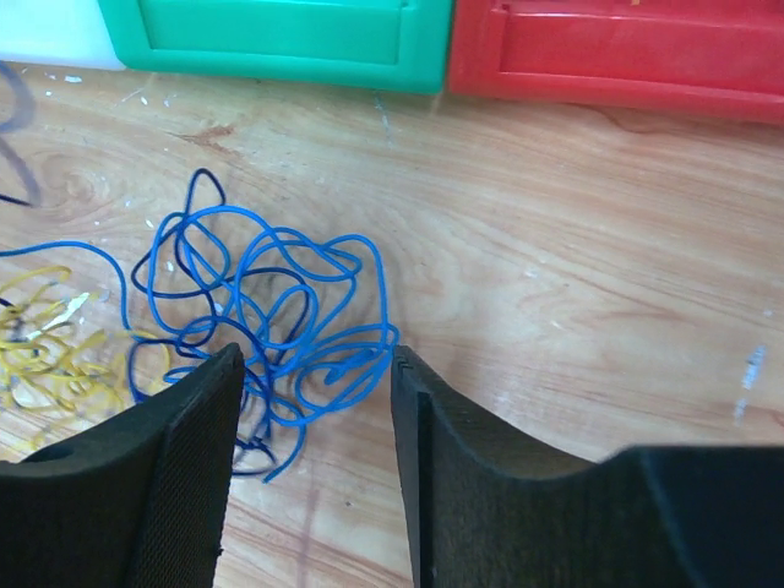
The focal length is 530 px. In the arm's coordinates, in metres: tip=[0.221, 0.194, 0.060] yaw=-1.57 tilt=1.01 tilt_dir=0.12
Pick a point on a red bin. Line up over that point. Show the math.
Red bin: at (750, 60)
Going straight down, the gripper lands at: (348, 361)
Error right in the image ≈ 0.122 m
Error up in the image ≈ 0.084 m
Image right, in the arm's axes = (cos(yaw), sin(yaw)) = (cos(-1.57), sin(-1.57)) = (0.001, -1.000)
Image up, in the arm's axes = (-sin(yaw), cos(yaw)) = (1.000, 0.001)
Move = error right * image right + error up * image up = 0.122 * (0.001, -1.000) + 0.084 * (1.000, 0.001) = (0.084, -0.122) m
Target = tip + move = (0.221, 0.194) + (0.084, -0.122) = (0.305, 0.072) m
Length of the move = sqrt(0.084^2 + (-0.122)^2) = 0.148 m
Lined up to begin with (within 0.02 m)? 0.148 >= 0.02, so no
